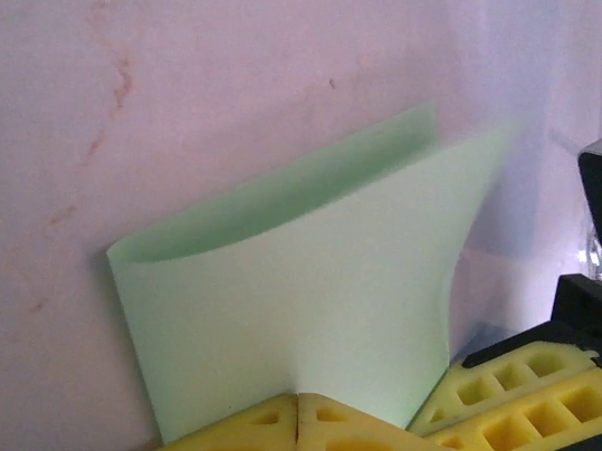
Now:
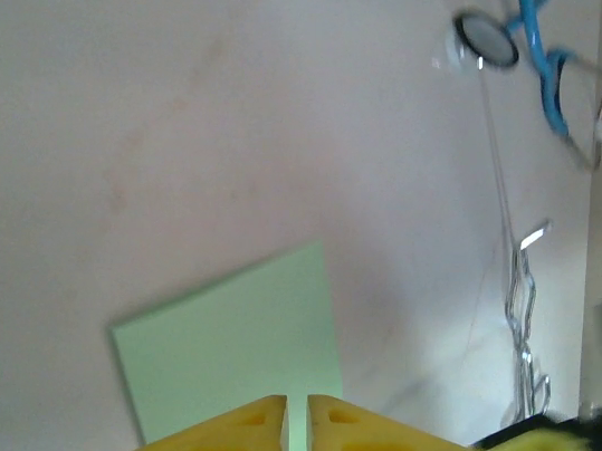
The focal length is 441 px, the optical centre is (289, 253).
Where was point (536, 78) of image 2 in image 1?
out of view
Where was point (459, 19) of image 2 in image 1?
out of view
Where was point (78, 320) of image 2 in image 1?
[61, 359]
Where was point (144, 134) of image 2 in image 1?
out of view
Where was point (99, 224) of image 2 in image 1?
[84, 141]
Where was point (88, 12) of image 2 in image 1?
out of view
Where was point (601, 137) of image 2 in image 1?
out of view
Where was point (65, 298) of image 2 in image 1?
[23, 318]
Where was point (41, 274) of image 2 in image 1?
out of view
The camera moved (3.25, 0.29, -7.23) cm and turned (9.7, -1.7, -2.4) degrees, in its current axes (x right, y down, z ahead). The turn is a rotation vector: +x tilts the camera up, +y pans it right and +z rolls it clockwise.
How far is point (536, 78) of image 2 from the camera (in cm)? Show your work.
Same point in image 1: out of view, so can't triangulate
Depth ≈ 36.2 cm
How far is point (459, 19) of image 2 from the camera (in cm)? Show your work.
Same point in image 1: out of view, so can't triangulate
Depth ≈ 26.2 cm
